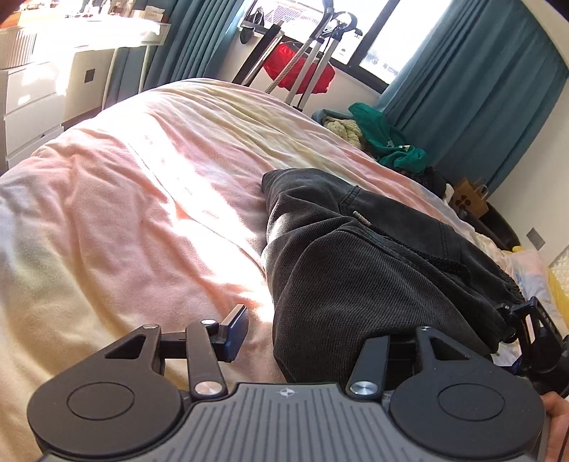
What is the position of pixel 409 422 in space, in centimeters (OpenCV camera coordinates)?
(2.7, 3.9, 4.5)

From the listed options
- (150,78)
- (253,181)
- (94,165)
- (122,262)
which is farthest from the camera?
(150,78)

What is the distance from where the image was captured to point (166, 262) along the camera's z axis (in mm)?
196

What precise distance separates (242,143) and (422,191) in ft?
1.828

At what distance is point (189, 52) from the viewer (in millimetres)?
1286

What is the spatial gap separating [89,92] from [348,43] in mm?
1843

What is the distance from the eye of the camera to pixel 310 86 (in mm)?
1032

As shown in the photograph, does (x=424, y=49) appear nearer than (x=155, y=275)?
No

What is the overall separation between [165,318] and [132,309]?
0.025 metres

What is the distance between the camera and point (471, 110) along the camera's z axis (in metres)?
1.377

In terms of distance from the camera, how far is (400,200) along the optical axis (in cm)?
61.0

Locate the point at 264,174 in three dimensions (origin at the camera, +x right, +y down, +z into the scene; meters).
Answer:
(-0.032, -0.100, 0.355)

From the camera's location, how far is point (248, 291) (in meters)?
0.215

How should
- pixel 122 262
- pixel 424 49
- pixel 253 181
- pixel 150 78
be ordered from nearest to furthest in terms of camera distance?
1. pixel 122 262
2. pixel 253 181
3. pixel 424 49
4. pixel 150 78

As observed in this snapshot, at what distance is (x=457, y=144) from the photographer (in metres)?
1.586

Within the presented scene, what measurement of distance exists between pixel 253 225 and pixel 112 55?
1.984 meters

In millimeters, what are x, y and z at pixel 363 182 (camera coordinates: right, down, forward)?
(160, -139, 541)

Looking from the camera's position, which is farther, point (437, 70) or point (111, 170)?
point (437, 70)

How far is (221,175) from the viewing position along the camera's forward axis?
31.9cm

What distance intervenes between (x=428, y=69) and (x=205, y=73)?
1452mm

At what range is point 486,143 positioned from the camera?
60.49 inches

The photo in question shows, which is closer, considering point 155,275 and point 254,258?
point 155,275

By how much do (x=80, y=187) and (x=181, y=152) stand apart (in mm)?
157
